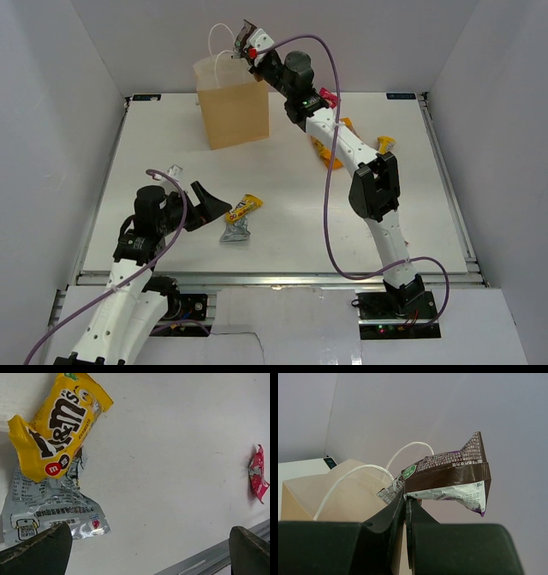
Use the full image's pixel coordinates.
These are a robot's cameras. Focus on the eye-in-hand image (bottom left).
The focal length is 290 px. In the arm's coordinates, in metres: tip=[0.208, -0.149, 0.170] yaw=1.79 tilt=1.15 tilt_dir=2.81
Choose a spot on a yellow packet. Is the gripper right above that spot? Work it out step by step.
Yellow packet: at (58, 419)
Where the gripper would land: (22, 519)
Gap right in the picture ≈ 0.014 m
Gap up in the picture ≈ 0.083 m
Picture right, in the arm's axes = (cos(yaw), sin(yaw)) = (cos(1.79), sin(1.79)) = (-0.217, 0.976)
Picture up, in the arm's axes = (-sin(yaw), cos(yaw)) = (-0.976, -0.217)
Move = gap right × picture right + gap up × picture up = 0.014 × (-0.217, 0.976) + 0.083 × (-0.976, -0.217) = (-0.084, -0.004) m
New position = tip + move = (0.208, -0.149) + (-0.084, -0.004) = (0.124, -0.153) m
Length of the move = √((-0.084)² + (-0.004)²) = 0.084 m
Lined up (within 0.02 m)? 0.084 ≥ 0.02, so no
